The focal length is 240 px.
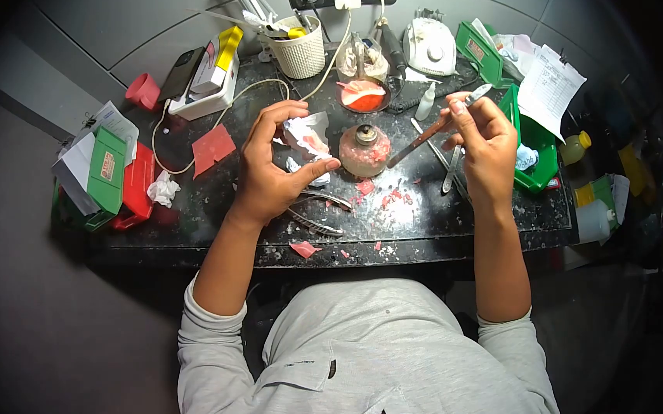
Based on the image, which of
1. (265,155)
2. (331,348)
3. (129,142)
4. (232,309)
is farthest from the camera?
(129,142)

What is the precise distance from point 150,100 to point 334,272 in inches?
22.83

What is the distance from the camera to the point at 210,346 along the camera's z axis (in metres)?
0.278

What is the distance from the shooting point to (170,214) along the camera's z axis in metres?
0.380

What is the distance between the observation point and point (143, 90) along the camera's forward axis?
1.239 ft

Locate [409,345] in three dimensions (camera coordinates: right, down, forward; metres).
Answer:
(0.100, 0.170, 0.250)

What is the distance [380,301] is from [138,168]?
19.89 inches

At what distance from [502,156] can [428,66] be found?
0.294 meters

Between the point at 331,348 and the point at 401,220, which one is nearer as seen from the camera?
the point at 331,348

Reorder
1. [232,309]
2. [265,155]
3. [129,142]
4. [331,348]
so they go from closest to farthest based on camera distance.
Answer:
[265,155] → [331,348] → [232,309] → [129,142]

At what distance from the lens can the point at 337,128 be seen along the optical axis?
391mm

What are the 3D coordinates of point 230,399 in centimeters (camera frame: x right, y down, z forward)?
(-11.8, 22.9, 19.7)

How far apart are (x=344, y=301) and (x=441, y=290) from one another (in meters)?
0.357

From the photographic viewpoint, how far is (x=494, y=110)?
0.677 ft

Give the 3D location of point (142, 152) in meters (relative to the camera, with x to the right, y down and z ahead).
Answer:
(-0.390, -0.126, 0.376)

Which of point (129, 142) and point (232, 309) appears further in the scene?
point (129, 142)

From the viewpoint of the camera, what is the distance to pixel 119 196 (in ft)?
0.977

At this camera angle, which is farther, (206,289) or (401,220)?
(401,220)

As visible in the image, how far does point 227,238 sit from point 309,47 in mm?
344

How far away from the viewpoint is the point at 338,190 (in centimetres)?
36.2

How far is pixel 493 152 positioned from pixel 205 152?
452 mm

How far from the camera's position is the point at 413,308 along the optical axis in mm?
303

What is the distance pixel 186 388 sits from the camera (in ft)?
0.686
